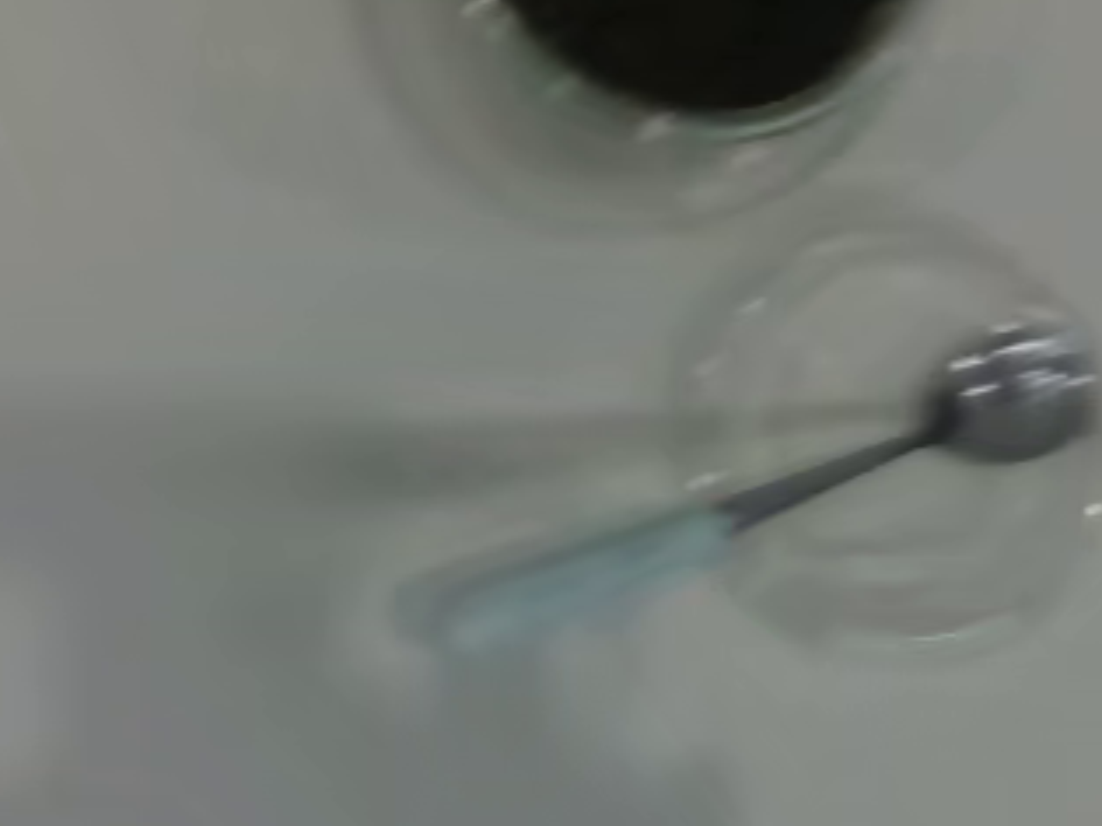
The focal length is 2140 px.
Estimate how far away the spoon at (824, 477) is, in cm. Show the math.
Actual span ≈ 14.6 cm
Edge pixels: (436, 646), (1091, 363)
Apparent span = √((1091 - 436)² + (646 - 363)²) = 714 px
Distance from the camera = focal length · actual span / apparent span = 2140 · 14.6 / 714 = 43.8 cm
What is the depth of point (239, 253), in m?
0.418
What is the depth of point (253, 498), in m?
0.417
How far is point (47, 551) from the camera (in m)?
0.411
